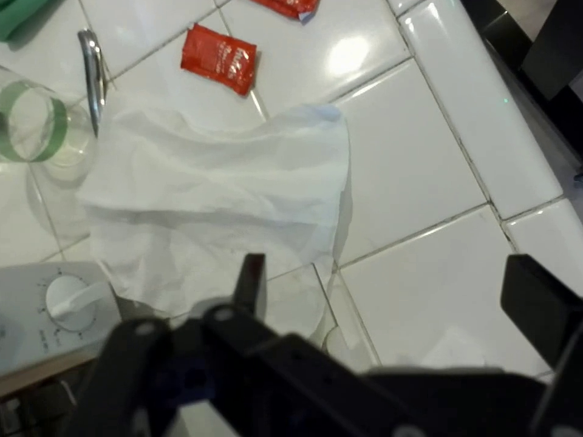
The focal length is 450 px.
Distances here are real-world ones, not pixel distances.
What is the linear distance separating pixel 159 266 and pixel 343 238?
0.475ft

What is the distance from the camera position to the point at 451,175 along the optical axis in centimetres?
30.0

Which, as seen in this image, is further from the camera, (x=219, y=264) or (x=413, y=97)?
(x=219, y=264)

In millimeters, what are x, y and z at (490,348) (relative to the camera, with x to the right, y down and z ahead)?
(131, 86, 290)

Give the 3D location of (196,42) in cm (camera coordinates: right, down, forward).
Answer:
(-7.4, -13.8, 35.2)

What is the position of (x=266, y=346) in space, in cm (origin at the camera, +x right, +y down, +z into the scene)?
(-0.5, 2.7, 9.5)

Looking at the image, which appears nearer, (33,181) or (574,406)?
(574,406)

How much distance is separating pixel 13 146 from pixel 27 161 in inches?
1.02

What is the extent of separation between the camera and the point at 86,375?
0.33 metres

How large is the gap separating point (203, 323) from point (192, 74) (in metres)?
0.29

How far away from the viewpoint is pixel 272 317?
329mm

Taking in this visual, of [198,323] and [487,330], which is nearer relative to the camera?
[198,323]

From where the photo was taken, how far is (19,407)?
1.182 feet

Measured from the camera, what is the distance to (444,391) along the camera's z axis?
9.0 cm

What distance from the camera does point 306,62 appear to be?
332mm

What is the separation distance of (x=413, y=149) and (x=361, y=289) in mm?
106

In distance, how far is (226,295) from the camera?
1.105 feet

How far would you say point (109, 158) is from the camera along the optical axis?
14.29 inches

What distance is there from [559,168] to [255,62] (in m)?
1.00

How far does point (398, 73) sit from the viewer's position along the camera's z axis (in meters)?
0.31

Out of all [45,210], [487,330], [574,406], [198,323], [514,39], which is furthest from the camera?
[514,39]

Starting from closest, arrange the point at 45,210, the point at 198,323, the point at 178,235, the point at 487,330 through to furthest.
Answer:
the point at 198,323
the point at 487,330
the point at 178,235
the point at 45,210
